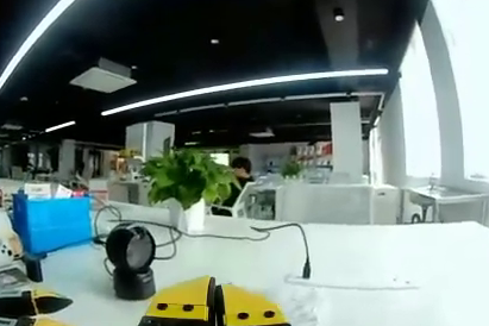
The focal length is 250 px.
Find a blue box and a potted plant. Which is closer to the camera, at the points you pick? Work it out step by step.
Blue box: pixel (50, 225), depth ≈ 54.6 cm
Potted plant: pixel (187, 180), depth ≈ 88.4 cm
Compare the depths: 54.6 < 88.4
Answer: blue box
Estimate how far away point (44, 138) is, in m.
4.885
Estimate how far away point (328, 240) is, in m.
0.742
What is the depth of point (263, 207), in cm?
399.8
